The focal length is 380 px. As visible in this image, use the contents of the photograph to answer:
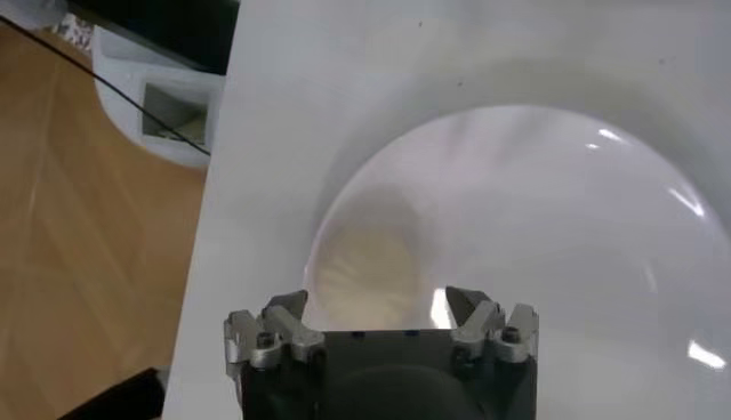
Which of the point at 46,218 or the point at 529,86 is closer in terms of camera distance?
the point at 529,86

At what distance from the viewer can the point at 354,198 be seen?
0.944ft

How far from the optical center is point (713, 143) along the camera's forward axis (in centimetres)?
28.2

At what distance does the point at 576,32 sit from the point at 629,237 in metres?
0.17

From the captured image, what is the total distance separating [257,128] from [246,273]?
4.93 inches

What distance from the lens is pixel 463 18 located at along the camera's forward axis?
1.003 feet

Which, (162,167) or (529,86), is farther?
(162,167)

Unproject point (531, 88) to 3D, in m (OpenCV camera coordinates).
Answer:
(0.131, -0.102, 0.299)

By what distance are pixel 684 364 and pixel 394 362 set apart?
0.845ft

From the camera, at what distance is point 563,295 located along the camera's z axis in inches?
11.45

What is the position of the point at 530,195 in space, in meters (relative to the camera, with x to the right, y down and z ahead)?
(0.125, -0.016, 0.290)

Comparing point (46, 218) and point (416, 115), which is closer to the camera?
point (416, 115)

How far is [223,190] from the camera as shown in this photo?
1.074 ft

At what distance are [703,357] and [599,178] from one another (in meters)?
0.15

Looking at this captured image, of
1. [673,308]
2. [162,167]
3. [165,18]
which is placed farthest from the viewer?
[162,167]

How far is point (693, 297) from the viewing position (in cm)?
27.0

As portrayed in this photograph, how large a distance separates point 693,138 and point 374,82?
0.823 feet

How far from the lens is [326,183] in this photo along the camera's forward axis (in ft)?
1.04

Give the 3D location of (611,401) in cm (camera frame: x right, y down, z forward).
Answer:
(18.6, 14.1, 28.4)

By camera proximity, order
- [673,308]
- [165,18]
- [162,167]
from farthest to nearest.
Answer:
[162,167], [165,18], [673,308]

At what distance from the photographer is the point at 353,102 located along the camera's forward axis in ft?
1.03

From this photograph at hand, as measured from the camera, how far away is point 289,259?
12.57 inches

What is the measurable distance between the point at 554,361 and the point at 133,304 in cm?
127.0
